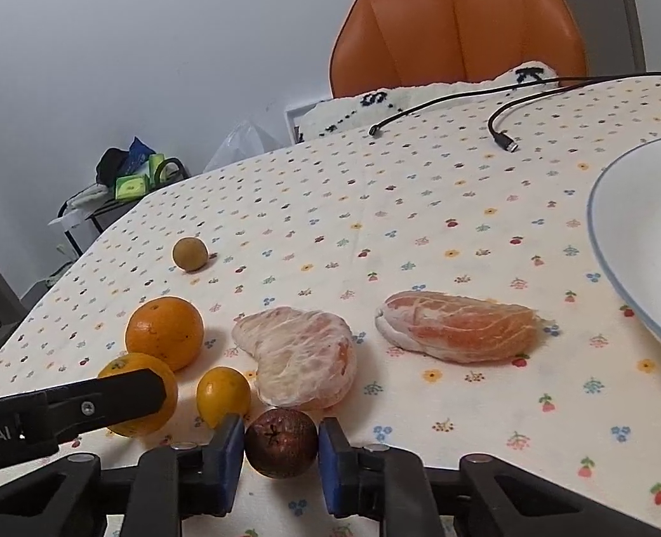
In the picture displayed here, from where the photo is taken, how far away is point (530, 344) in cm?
18.3

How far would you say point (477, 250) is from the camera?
249 millimetres

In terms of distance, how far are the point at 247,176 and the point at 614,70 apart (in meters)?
1.577

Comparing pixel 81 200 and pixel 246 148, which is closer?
pixel 246 148

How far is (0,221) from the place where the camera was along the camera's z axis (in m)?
2.278

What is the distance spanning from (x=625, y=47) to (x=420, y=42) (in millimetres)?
1113

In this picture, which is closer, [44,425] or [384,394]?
[44,425]

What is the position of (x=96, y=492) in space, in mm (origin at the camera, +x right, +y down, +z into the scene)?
(-44, 42, 75)

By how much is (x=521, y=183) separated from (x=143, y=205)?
1.442 ft

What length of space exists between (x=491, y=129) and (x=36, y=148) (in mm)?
2298

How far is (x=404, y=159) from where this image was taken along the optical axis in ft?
1.278

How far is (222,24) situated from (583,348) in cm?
175.4

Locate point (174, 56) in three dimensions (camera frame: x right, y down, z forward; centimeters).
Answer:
(-58.8, -84.4, 166.0)

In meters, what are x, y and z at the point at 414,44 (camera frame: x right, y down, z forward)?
(0.163, -0.419, 0.807)

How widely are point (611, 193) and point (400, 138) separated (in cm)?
26.9

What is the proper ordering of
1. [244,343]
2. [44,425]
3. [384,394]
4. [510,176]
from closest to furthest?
[44,425], [384,394], [244,343], [510,176]

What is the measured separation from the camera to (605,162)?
0.914ft

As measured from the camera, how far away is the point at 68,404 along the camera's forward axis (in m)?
0.119

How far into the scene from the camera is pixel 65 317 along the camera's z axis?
0.359 meters

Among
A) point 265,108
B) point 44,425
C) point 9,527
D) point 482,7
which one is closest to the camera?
point 9,527

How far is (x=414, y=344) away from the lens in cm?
19.4

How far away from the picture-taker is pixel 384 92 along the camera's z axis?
779mm

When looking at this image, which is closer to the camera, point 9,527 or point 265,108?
point 9,527
